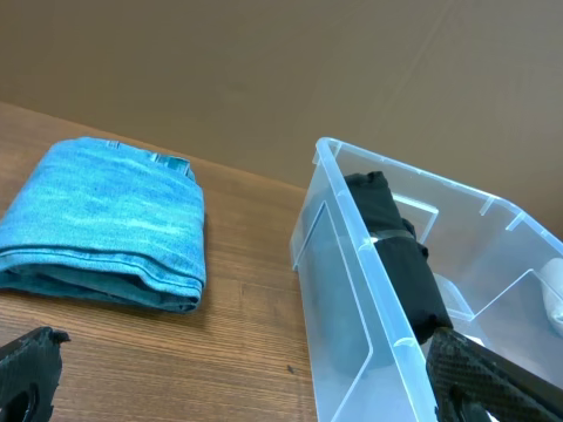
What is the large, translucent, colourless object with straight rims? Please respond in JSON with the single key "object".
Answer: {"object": "plastic storage bin"}
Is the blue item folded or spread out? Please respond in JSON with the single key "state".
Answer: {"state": "folded"}
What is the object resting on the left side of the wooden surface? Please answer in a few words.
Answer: A piece of denim clothing
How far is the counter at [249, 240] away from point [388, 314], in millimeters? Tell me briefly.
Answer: Somewhere around 271mm.
